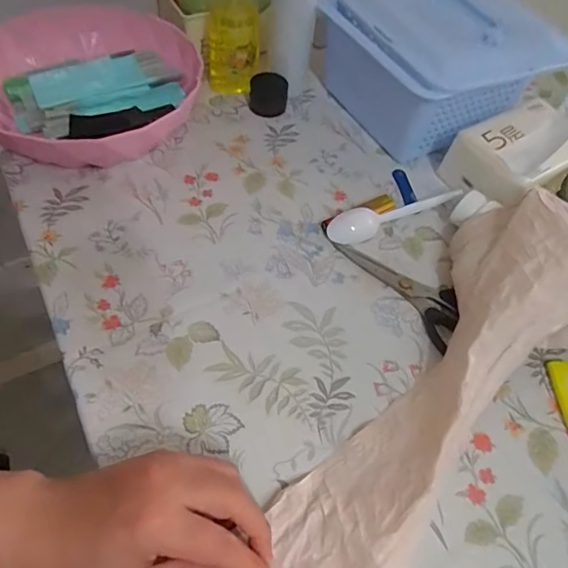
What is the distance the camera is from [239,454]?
0.347 metres

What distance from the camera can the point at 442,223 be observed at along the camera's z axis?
0.494m

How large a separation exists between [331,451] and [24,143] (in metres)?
0.385

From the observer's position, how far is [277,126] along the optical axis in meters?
0.553

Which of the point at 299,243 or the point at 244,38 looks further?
the point at 244,38

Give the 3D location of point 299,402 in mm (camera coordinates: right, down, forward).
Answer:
(12, 91, 372)

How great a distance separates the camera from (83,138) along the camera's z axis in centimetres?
42.8

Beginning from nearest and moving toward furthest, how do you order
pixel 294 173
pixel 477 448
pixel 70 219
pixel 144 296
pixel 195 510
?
pixel 195 510
pixel 477 448
pixel 144 296
pixel 70 219
pixel 294 173

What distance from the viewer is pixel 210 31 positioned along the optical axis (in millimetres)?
539

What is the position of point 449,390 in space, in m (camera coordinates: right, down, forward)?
(0.119, 0.076, 0.351)

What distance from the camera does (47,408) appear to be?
1.011 meters

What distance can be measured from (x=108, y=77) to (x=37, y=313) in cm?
63.0

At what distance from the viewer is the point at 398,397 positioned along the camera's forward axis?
1.243 ft

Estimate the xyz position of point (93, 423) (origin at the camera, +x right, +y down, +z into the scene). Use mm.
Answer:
(-137, 100, 349)

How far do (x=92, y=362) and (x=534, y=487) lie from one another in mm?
340

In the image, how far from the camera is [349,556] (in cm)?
30.6

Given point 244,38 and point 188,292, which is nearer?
point 188,292

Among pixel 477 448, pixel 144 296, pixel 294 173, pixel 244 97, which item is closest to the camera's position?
pixel 477 448

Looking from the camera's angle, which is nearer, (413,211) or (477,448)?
(477,448)

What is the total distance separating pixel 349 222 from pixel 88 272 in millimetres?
243

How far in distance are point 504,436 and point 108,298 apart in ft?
1.098

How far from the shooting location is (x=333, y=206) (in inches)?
19.19

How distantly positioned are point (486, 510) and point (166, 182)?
0.397 meters
